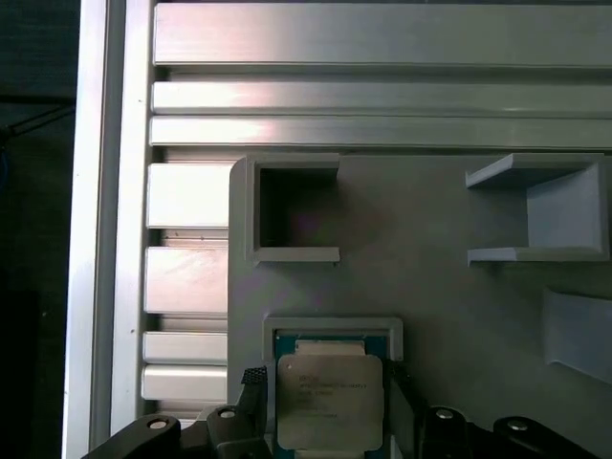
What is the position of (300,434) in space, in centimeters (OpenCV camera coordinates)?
(-0.1, 8.0, 15.0)

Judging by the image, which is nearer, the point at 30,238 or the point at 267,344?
the point at 267,344

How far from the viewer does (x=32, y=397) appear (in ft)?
3.288

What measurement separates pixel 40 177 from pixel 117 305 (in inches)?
43.11

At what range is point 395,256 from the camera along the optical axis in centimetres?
17.0

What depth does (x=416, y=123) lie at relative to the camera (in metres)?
0.180

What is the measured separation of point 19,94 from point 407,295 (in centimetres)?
130.3

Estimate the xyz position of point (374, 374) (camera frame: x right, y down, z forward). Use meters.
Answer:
(0.028, 0.056, 0.151)

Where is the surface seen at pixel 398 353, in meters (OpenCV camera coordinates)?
(0.040, 0.051, 0.162)

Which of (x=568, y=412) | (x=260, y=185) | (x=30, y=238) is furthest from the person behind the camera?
(x=30, y=238)

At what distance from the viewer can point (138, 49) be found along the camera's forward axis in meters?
0.184

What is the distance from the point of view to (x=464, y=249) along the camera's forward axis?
170 millimetres

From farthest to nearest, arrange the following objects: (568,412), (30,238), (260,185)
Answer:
(30,238)
(568,412)
(260,185)

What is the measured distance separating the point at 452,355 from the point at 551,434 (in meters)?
0.071

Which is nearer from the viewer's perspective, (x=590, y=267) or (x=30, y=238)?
(x=590, y=267)

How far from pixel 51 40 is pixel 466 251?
132.4 cm

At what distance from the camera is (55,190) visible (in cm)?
104.0

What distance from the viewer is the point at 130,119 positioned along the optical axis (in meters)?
0.183

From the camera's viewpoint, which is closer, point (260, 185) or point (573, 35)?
point (260, 185)

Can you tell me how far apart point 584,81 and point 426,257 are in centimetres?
11.7

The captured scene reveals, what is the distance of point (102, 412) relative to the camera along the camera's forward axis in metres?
0.177

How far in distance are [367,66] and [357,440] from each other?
0.544 ft

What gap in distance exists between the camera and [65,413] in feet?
0.575
